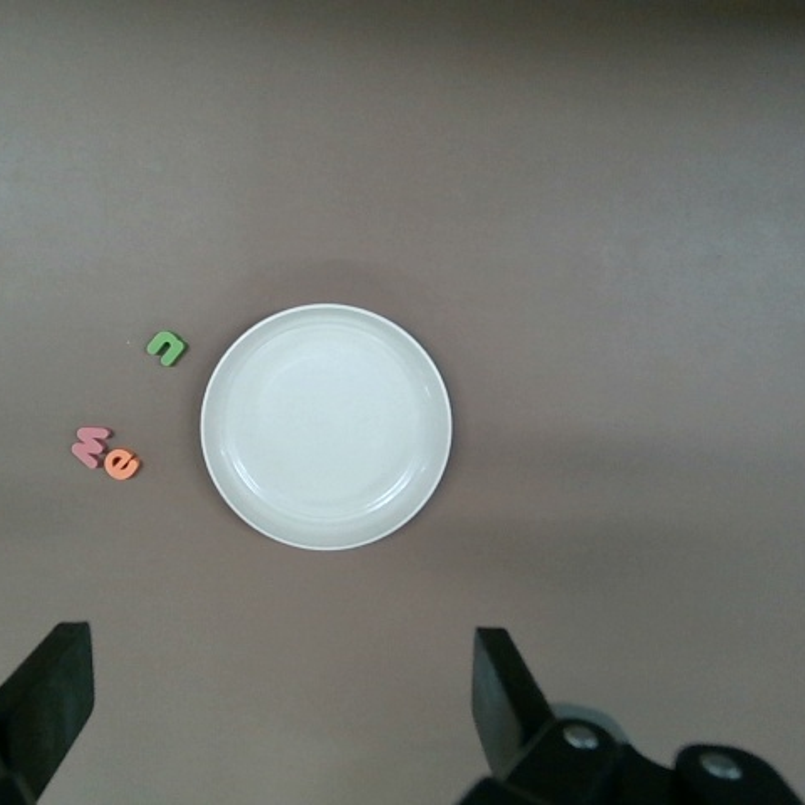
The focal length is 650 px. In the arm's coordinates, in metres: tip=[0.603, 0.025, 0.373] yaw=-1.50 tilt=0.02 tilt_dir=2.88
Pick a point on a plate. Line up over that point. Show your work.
Plate: pixel (324, 411)
Spot straight below the gripper: (315, 419)
Error right in the image ≈ 0.007 m
Error up in the image ≈ 0.006 m
Image right, in the arm's axes = (cos(yaw), sin(yaw)) = (cos(-1.50), sin(-1.50)) = (0.071, -0.997)
Image up, in the arm's axes = (-sin(yaw), cos(yaw)) = (0.997, 0.071)
Move = error right × image right + error up × image up = 0.007 × (0.071, -0.997) + 0.006 × (0.997, 0.071) = (0.006, -0.007) m
New position = tip + move = (0.603, 0.025) + (0.006, -0.007) = (0.609, 0.018) m
Length of the move = √(0.006² + (-0.007)²) = 0.009 m
Lined up already (within 0.02 m)? 0.009 < 0.02, so yes
